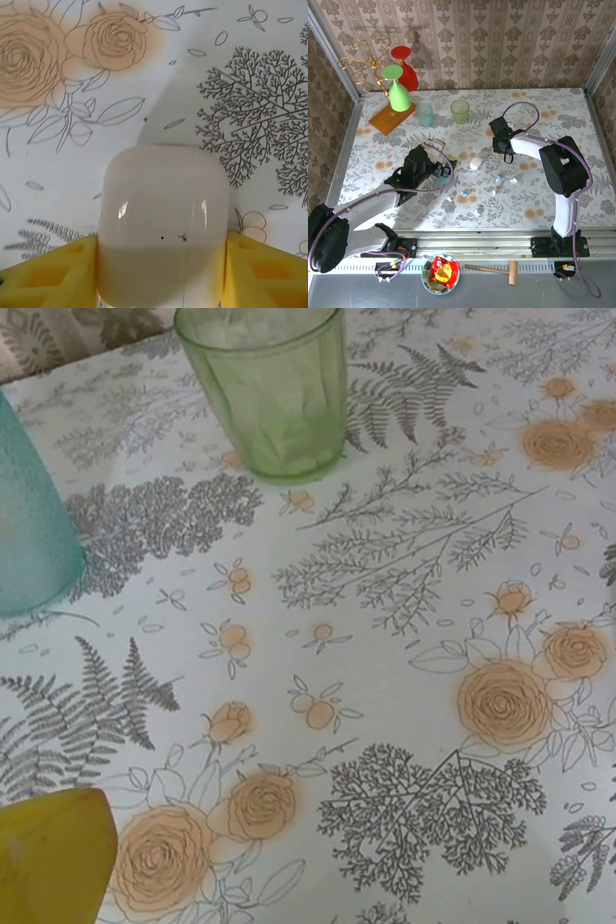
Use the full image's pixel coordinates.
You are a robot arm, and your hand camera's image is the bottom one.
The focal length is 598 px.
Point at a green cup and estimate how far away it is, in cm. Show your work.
Position in the image: (269, 372)
Edge pixels: (197, 378), (345, 369)
Size in pixels = sqrt((345 - 197)^2 + (378 - 369)^2) = 148 px
Physical size: about 7.3 cm
Distance = focal length * physical size / size in pixels = 598 * 7.3 / 148 = 29.5 cm
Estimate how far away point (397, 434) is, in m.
0.366
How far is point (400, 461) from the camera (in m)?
0.350
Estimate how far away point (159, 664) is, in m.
0.275
